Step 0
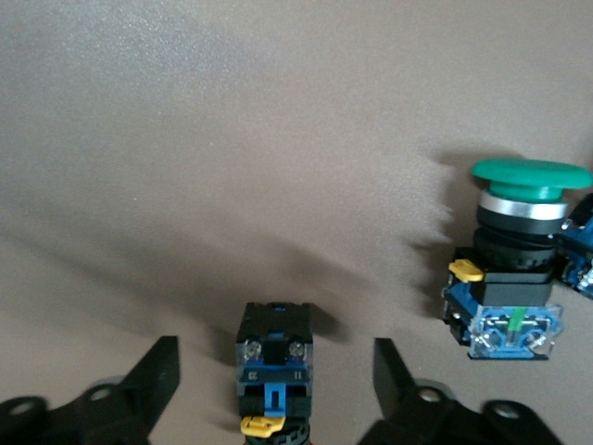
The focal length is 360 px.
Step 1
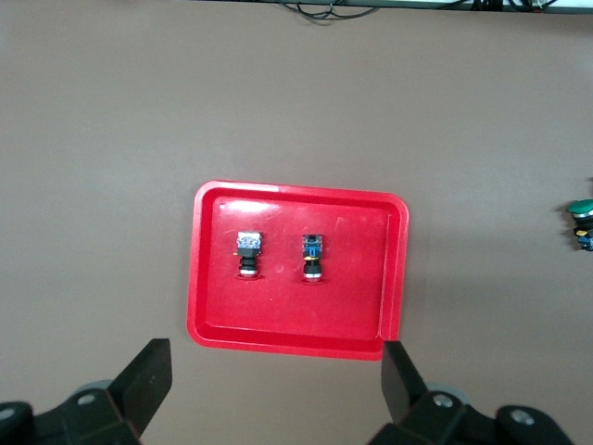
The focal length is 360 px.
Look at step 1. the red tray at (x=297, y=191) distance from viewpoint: 557mm
